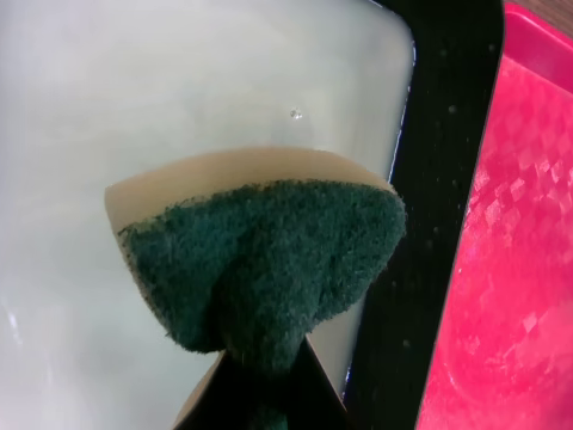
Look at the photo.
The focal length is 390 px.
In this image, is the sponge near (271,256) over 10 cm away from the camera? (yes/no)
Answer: no
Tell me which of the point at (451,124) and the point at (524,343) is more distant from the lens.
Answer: point at (524,343)
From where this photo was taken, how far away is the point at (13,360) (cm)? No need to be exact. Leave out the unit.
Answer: 12
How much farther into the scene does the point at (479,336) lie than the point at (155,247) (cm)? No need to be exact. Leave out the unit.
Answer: 16
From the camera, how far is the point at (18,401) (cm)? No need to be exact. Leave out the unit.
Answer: 12
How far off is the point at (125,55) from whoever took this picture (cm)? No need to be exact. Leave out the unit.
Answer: 12
